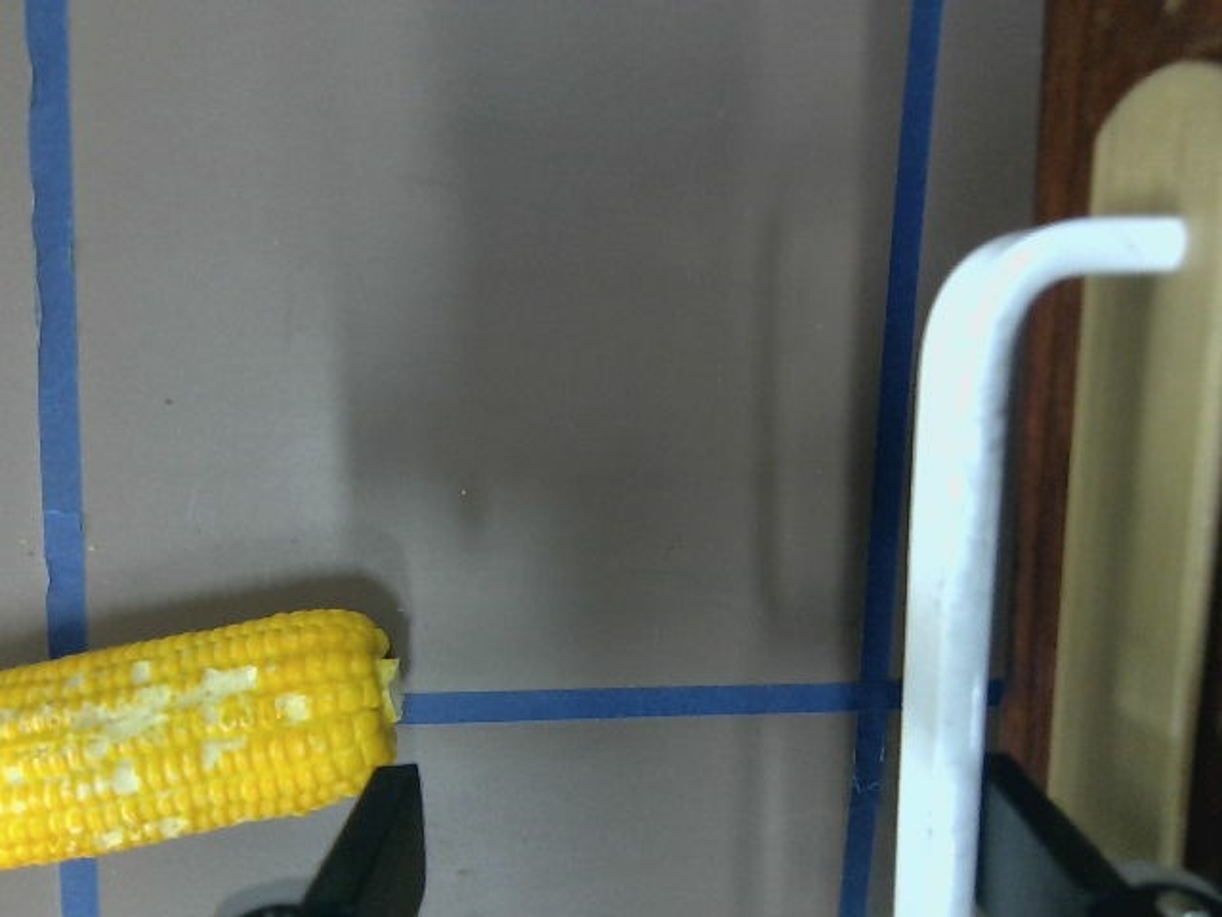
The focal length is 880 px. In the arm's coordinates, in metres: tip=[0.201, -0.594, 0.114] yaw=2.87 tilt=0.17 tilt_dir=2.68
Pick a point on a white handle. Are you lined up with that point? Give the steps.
White handle: at (946, 574)
Where the gripper would land: (595, 600)
Error right in the image ≈ 0.034 m
Error up in the image ≈ 0.044 m
Image right, in the arm's axes = (cos(yaw), sin(yaw)) = (cos(2.87), sin(2.87)) = (-0.963, 0.268)
Image up, in the arm's axes = (-sin(yaw), cos(yaw)) = (-0.268, -0.963)
Move = error right × image right + error up × image up = 0.034 × (-0.963, 0.268) + 0.044 × (-0.268, -0.963) = (-0.045, -0.033) m
Target = tip + move = (0.201, -0.594) + (-0.045, -0.033) = (0.156, -0.627) m
Length of the move = √((-0.045)² + (-0.033)²) = 0.056 m
Lined up (within 0.02 m)? 0.056 ≥ 0.02, so no
